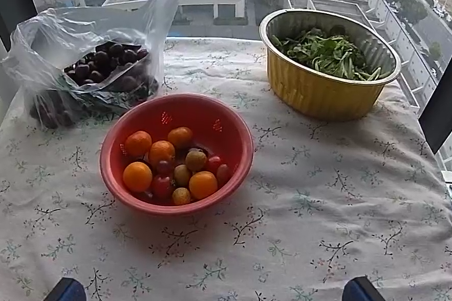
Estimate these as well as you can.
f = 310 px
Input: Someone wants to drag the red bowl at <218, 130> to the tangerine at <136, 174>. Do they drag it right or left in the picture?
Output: Left
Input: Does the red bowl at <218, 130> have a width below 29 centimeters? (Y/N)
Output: Y
